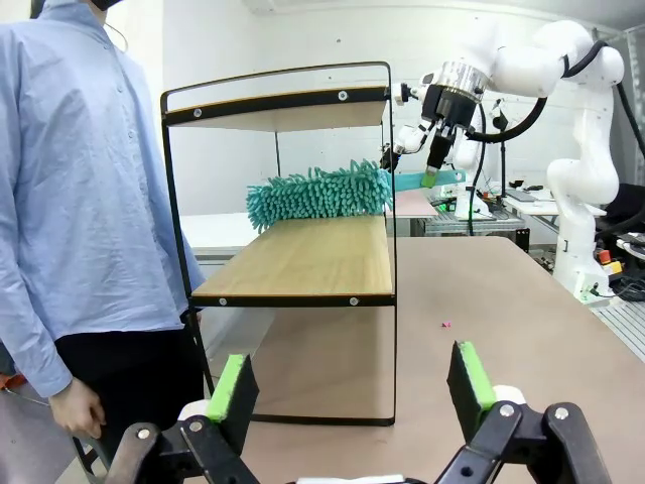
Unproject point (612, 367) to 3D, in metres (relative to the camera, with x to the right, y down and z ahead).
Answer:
(0.402, 0.152, 0.393)

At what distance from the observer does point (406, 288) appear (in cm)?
73.0

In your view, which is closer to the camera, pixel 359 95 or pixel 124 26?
pixel 359 95

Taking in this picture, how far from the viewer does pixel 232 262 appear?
0.43 m

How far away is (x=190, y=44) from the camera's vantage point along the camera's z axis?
1.90m

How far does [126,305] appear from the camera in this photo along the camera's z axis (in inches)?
18.92

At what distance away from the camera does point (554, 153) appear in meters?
3.19

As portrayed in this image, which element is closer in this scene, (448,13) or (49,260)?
(49,260)

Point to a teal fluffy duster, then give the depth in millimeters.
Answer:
[317,191], 637 millimeters

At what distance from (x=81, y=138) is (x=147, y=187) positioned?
0.17m

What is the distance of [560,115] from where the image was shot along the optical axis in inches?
121.12

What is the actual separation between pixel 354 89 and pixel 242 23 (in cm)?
324.6

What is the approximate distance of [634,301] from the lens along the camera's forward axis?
79.7cm

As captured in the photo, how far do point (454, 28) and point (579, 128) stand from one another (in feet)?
10.02

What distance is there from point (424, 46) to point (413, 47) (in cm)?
11.3

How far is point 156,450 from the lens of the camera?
3.33 inches

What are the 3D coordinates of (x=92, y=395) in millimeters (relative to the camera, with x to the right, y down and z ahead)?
(-354, 200, 435)

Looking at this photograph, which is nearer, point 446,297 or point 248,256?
point 248,256
